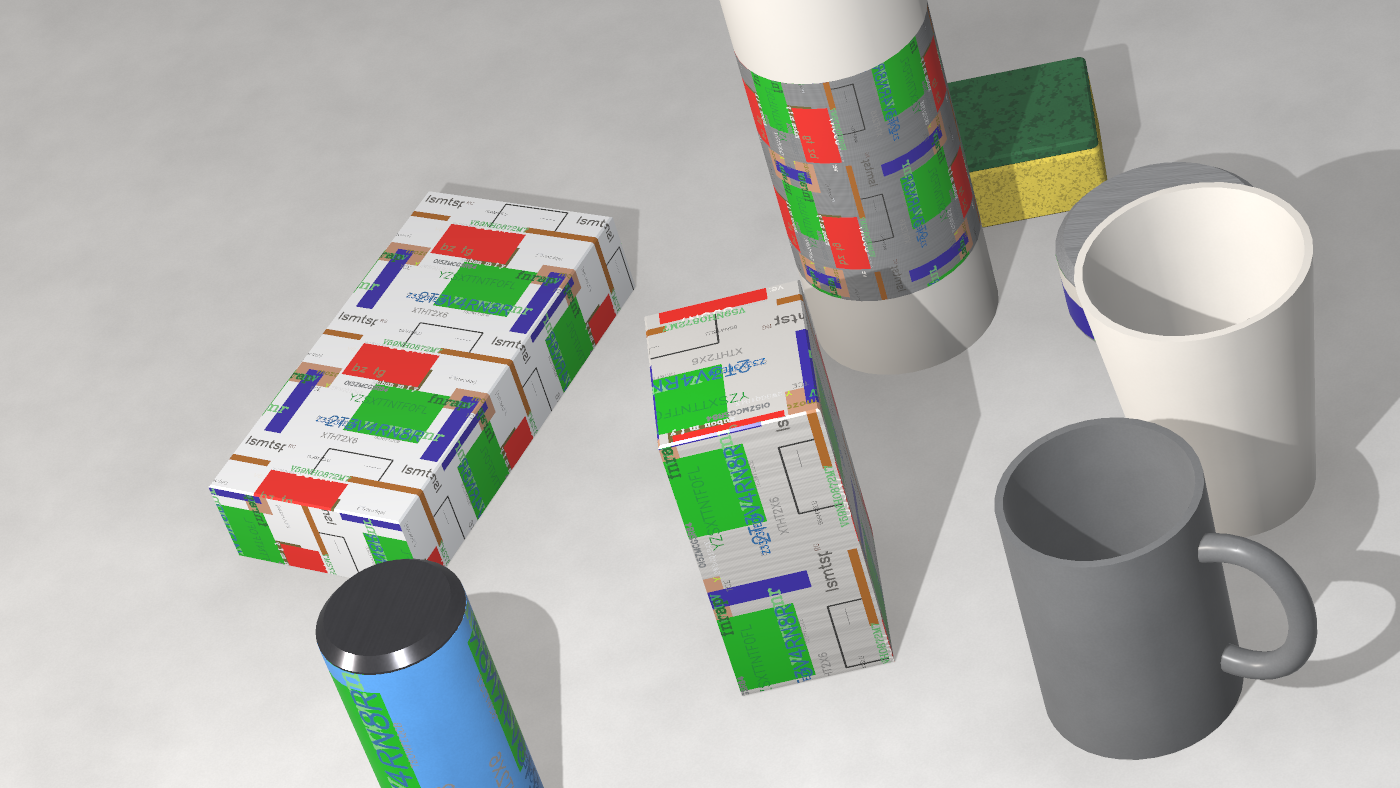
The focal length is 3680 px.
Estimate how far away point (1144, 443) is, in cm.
128.2
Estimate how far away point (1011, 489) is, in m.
1.276
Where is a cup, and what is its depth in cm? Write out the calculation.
Position in the image: (1228, 373)
Edges: (1104, 361), (1313, 358)
Apparent size = sqrt((1313 - 1104)^2 + (361 - 358)^2) = 209 px
Physical size ≈ 7.5 cm
Depth = focal length * physical size / apparent size = 3680 * 7.5 / 209 = 132.1 cm
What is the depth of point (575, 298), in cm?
151.0
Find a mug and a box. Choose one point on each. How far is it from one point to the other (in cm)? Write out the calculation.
Mug: pixel (1141, 612), depth ≈ 124.7 cm
Box: pixel (767, 487), depth ≈ 129.6 cm
Gap in the image plane ≈ 13.2 cm
Depth gap = 129.6 - 124.7 = 4.9 cm
Total distance = sqrt(gap in the image plane^2 + depth gap^2) = sqrt(13.2^2 + 4.9^2) = 14.1 cm
